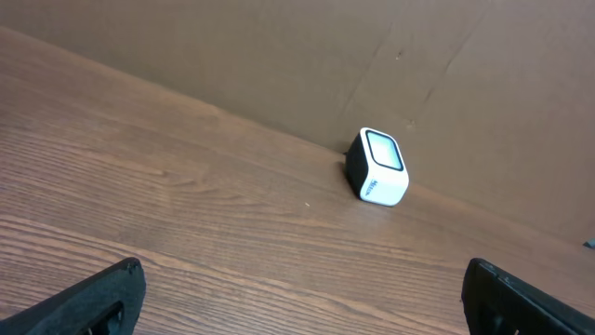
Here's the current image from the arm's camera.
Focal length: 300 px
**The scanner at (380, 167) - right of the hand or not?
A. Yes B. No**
A

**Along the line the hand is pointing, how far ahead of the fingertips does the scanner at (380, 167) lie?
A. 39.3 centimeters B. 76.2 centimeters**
A

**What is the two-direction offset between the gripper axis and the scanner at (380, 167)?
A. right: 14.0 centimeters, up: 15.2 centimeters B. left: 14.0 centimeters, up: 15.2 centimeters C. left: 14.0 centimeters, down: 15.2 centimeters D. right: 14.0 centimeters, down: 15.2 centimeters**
D

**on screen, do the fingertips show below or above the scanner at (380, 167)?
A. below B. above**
A

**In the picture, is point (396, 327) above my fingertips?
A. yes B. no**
B

